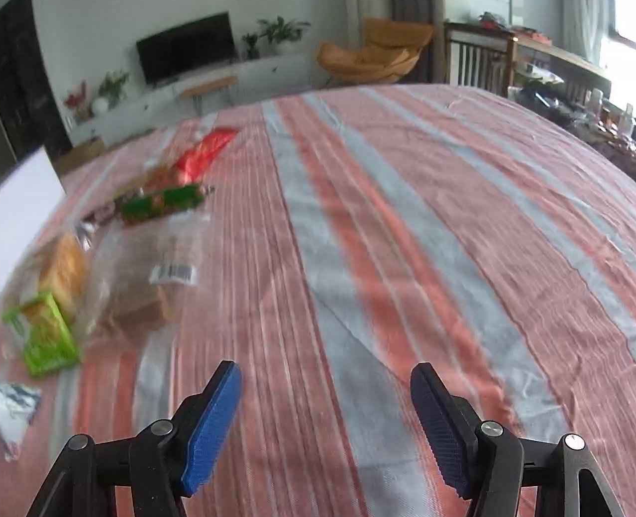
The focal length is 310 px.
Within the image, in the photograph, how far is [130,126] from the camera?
2255 mm

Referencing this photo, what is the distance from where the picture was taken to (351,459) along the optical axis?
0.368 feet

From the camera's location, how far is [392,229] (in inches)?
8.68

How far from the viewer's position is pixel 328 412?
5.11 inches

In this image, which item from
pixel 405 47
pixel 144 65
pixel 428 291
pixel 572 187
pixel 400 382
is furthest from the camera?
pixel 144 65

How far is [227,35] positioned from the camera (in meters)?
2.11

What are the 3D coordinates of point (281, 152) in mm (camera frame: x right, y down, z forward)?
(-42, -124, 343)

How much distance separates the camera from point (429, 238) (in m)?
0.21

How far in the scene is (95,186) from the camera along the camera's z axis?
1.294ft

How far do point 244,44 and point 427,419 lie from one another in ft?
9.79

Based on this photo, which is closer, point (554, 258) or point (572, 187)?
point (554, 258)

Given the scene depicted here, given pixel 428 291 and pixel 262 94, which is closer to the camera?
pixel 428 291

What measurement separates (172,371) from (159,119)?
112.91 inches

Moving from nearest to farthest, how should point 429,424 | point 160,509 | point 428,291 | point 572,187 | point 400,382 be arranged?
1. point 160,509
2. point 429,424
3. point 400,382
4. point 428,291
5. point 572,187

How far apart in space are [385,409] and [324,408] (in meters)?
0.03

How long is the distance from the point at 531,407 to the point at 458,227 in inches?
5.55

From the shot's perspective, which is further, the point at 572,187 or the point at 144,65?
the point at 144,65

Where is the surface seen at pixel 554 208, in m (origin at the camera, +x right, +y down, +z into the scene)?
(0.223, -0.053, 0.226)

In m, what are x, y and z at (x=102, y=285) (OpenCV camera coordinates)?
(-0.183, 0.018, 0.215)

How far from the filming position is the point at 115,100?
7.090 feet

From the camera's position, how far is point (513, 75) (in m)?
1.31

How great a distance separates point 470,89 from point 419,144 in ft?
1.40
